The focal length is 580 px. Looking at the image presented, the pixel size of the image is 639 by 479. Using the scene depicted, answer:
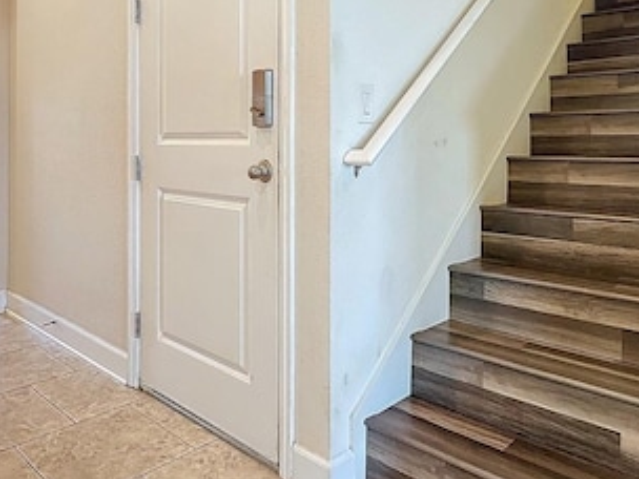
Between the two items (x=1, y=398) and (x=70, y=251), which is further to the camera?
(x=70, y=251)

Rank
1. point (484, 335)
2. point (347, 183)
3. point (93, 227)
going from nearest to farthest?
point (347, 183)
point (484, 335)
point (93, 227)

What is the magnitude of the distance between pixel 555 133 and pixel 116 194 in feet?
6.34

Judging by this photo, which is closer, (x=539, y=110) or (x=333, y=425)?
(x=333, y=425)

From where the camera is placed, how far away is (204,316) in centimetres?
208

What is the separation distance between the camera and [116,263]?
8.13 feet

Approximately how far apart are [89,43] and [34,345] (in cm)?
152

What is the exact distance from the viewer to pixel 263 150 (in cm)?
177

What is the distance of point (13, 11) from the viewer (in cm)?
301

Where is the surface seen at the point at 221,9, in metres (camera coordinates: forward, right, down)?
(1.84, -0.33, -0.78)

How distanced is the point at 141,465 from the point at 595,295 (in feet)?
4.89

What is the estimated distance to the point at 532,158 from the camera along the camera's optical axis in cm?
245

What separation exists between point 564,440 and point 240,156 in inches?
47.0

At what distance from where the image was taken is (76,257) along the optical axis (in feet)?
8.94

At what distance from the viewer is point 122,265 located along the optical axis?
8.01 feet

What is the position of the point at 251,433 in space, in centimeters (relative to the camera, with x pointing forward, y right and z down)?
(199, -24, 61)

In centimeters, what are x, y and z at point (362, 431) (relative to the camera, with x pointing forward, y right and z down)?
(185, 11, 55)

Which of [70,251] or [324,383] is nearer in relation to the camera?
[324,383]

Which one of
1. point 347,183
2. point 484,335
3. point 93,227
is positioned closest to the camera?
point 347,183

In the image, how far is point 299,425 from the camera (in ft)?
6.00

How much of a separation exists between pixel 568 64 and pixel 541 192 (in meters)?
0.97

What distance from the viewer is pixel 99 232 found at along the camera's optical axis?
8.37ft

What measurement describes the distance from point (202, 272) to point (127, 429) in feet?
2.05
